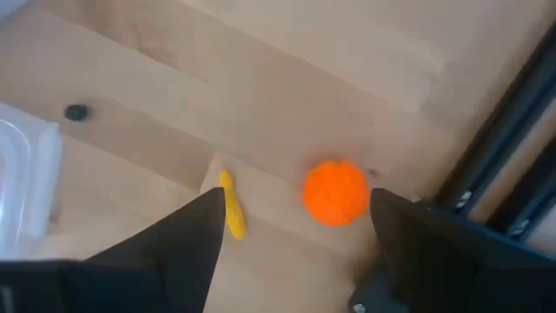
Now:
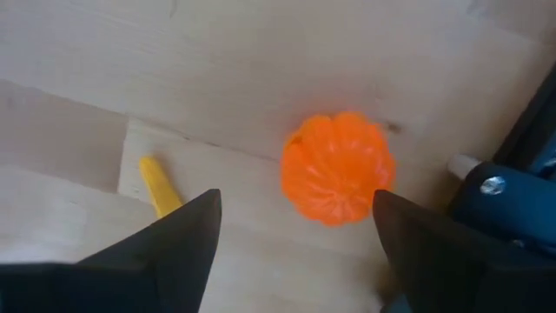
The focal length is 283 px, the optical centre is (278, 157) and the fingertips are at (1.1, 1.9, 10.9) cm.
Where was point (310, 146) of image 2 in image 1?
[322, 178]
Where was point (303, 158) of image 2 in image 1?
[318, 185]
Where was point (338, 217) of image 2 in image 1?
[335, 222]
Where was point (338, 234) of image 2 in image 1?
[333, 233]
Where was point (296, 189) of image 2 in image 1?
[312, 202]
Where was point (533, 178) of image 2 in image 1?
[448, 212]
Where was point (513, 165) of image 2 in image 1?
[440, 203]
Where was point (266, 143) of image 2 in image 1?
[294, 173]
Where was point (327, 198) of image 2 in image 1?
[329, 207]
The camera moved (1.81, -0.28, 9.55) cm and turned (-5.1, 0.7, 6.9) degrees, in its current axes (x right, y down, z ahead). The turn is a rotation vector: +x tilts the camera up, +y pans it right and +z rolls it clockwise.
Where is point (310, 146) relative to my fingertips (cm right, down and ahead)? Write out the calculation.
Same point in image 1: (322, 178)
Lens distortion: small
Corrected for the turn = (322, 178) rotated by (5.1, -0.7, -6.9) degrees = (319, 148)
Disparity in x = 319 - 310 = 9 px, too small to triangulate
Depth by eye ≈ 12.1 cm
Right of the camera = (x - centre x) · depth / focal length = (310 - 278) · 12.1 / 283 = 1.4 cm
Down from the camera = (y - centre y) · depth / focal length = (146 - 157) · 12.1 / 283 = -0.5 cm
Offset = (right, down, depth) - fingertips = (1.4, -0.5, 12.1) - (1.1, 1.9, 10.9) = (0.3, -2.4, 1.2) cm
Is that point where the fingertips would close? no
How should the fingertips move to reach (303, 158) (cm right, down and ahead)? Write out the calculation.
Same point in image 1: (318, 185)
Lens distortion: small
Corrected for the turn = (318, 185) rotated by (5.1, -0.7, -6.9) degrees = (316, 155)
Disparity in x = 316 - 303 = 13 px
Pixels from centre = 316 - 278 = 38 px
Depth = (focal length · move right - pixels from centre · move ahead) / disparity = (283 · 1.81 - 38 · 9.55) / 13 = (512.23 - 362.9) / 13 = 149.33 / 13 = 11.5 cm
Right of the camera = (x - centre x) · depth / focal length = (303 - 278) · 11.5 / 283 = 1.0 cm
Down from the camera = (y - centre y) · depth / focal length = (158 - 157) · 11.5 / 283 = 0.0 cm
Offset = (right, down, depth) - fingertips = (1.0, 0.0, 11.5) - (1.1, 1.9, 10.9) = (-0.1, -1.9, 0.6) cm
Is that point where the fingertips would close? maybe
